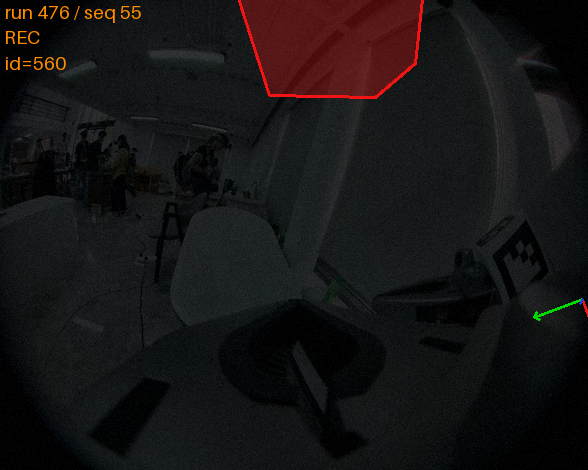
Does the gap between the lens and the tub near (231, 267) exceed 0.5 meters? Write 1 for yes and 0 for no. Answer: 1
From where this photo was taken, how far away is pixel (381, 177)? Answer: 0.58 meters
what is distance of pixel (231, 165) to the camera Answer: 4.34 meters
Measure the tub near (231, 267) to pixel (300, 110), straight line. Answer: 2.22 meters
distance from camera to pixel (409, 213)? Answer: 0.46 meters
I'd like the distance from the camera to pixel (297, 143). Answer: 1.51 meters
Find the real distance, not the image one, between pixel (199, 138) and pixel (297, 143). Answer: 4.33 meters
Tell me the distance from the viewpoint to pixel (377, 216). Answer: 0.59 meters
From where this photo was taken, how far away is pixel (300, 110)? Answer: 1.59 meters
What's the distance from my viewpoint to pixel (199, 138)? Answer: 3.57 meters
